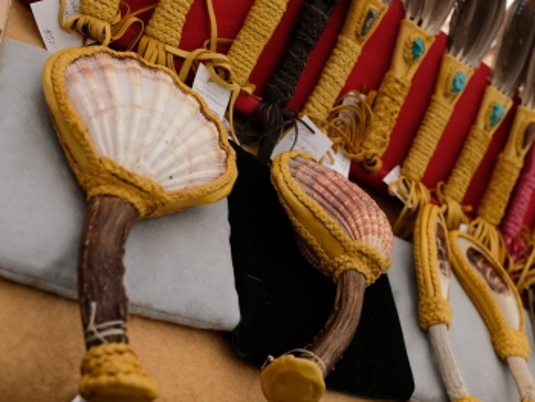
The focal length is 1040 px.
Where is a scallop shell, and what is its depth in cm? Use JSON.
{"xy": [144, 121], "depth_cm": 66.4}
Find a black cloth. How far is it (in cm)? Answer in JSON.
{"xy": [304, 297], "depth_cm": 72.3}
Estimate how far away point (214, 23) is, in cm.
81.4
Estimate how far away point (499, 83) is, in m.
1.029
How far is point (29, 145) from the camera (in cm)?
63.9
